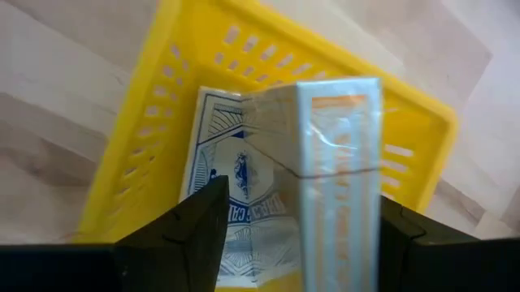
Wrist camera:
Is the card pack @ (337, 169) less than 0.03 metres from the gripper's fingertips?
No

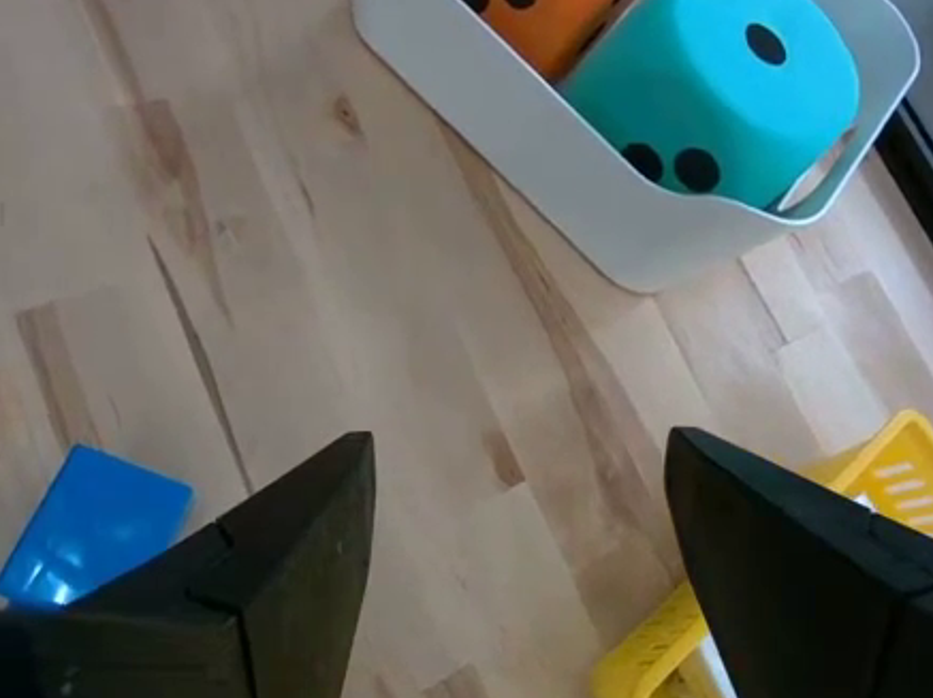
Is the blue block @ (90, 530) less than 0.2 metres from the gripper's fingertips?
Yes

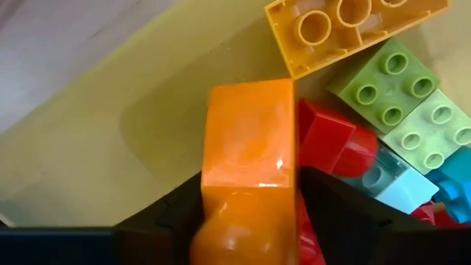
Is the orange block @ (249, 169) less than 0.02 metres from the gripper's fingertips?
No

